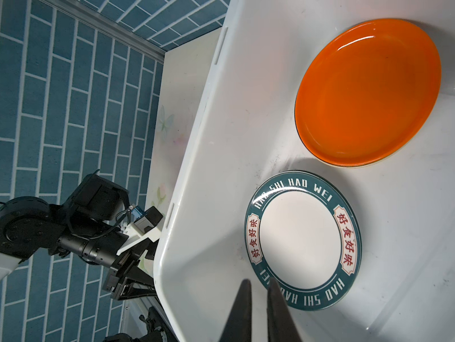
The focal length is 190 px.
How far must the fingertips go to be at the orange plate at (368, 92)? -> 9.3 inches
